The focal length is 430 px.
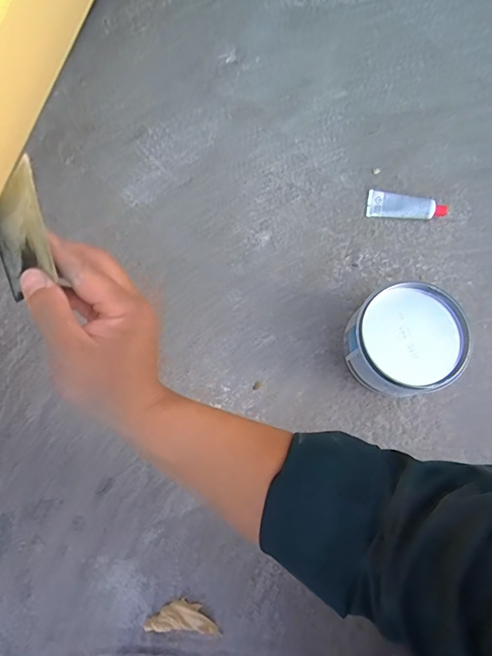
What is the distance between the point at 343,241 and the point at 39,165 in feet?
1.68

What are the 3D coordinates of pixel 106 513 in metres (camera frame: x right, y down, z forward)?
(-0.191, 0.254, 0.585)

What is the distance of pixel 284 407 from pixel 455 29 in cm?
75.6

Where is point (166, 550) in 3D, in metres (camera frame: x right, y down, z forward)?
(-0.107, 0.300, 0.576)

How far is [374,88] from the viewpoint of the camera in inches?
29.97

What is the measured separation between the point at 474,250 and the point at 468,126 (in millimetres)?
232

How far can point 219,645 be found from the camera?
55.3 cm

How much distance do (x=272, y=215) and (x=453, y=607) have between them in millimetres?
577

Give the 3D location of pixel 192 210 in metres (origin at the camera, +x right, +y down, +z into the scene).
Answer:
(-0.087, -0.190, 0.698)

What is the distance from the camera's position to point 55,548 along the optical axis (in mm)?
573

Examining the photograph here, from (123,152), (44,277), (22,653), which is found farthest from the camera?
(123,152)

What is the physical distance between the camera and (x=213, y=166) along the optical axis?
719 mm

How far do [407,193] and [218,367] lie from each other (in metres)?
0.42

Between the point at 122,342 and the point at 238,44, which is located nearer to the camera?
the point at 122,342

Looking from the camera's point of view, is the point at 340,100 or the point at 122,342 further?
the point at 340,100

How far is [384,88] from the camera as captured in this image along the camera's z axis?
2.498 feet

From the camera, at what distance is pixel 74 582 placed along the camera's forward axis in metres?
0.56

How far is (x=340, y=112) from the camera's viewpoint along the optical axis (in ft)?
2.46

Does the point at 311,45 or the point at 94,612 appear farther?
the point at 311,45

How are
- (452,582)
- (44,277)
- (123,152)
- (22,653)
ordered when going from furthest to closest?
(123,152) → (22,653) → (44,277) → (452,582)

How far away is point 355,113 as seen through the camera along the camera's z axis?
0.75m

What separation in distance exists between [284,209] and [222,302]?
187 mm

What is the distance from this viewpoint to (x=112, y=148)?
2.367 feet
